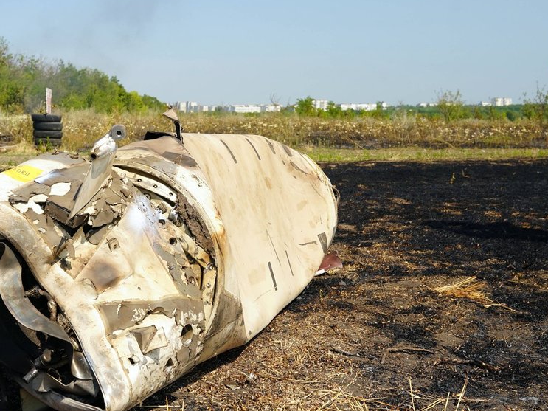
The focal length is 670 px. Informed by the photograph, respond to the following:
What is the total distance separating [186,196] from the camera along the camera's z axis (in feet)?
9.96

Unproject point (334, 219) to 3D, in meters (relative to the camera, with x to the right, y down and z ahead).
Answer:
(0.43, 0.10, 4.84)

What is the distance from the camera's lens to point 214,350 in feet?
10.3

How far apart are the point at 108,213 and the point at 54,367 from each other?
64cm

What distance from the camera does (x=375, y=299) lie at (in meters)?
4.68

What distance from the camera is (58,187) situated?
8.76ft

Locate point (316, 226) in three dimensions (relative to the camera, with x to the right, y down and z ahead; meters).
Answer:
(0.29, 0.15, 4.59)

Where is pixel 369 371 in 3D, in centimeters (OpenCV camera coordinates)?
(49, 85, 348)

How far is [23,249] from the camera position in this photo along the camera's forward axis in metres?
2.41

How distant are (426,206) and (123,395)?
6.51 m

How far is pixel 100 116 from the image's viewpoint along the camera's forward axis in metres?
19.9

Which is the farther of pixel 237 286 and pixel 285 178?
pixel 285 178

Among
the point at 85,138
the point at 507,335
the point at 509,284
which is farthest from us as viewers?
the point at 85,138

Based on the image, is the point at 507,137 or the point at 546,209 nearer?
the point at 546,209

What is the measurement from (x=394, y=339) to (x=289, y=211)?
103cm

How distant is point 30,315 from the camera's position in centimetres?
235

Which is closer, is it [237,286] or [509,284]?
[237,286]

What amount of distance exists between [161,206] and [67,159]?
19.0 inches

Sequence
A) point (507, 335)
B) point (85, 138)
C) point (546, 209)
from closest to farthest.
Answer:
point (507, 335)
point (546, 209)
point (85, 138)

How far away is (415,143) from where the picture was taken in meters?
19.0

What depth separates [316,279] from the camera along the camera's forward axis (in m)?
5.12

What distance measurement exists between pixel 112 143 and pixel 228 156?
134 centimetres

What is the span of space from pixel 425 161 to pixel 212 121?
7.57m
